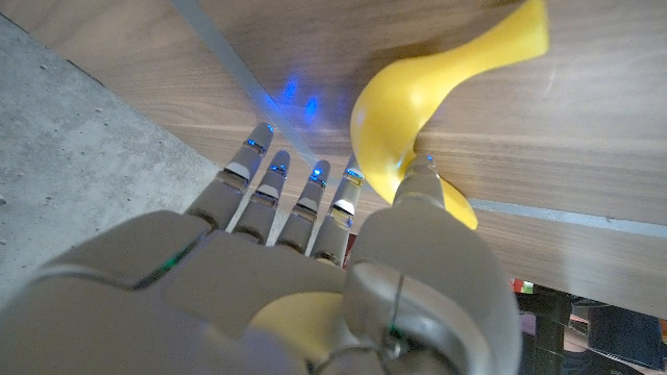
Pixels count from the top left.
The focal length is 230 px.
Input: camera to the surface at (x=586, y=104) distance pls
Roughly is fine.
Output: about 0.10 m
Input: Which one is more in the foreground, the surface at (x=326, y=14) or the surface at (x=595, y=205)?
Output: the surface at (x=326, y=14)
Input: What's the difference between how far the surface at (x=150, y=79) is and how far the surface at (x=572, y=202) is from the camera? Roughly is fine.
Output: about 0.06 m
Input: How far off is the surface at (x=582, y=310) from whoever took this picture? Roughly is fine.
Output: about 0.45 m
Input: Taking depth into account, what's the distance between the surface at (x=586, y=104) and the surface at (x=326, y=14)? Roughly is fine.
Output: about 0.12 m
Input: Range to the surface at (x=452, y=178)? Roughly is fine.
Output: about 0.18 m
